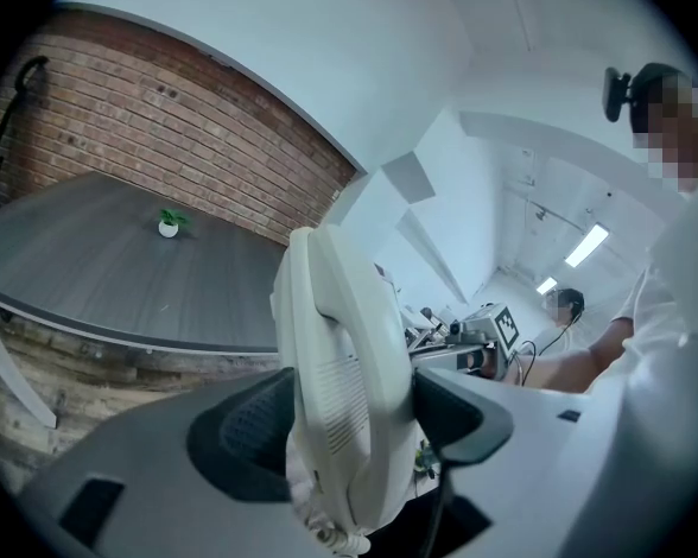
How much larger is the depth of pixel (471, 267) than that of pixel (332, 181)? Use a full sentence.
Pixel (471, 267) is farther from the camera than pixel (332, 181) by 187.3 cm.

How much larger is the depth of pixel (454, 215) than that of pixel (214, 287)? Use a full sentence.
Pixel (454, 215) is farther from the camera than pixel (214, 287) by 124.3 cm.

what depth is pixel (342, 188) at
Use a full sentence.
Relative to the camera, pixel (342, 188) sits at a depth of 109.2 cm.

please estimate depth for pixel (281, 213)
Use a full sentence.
Pixel (281, 213) appears at a camera distance of 98.3 cm.

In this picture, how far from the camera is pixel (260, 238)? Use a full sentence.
The picture puts pixel (260, 238) at a depth of 94.6 cm.

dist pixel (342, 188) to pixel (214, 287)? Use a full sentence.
The vector from pixel (342, 188) to pixel (214, 287) has a length of 97.0 cm.

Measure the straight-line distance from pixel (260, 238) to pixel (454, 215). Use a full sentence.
The real-world distance between pixel (260, 238) and pixel (454, 215) is approximately 180.2 cm.

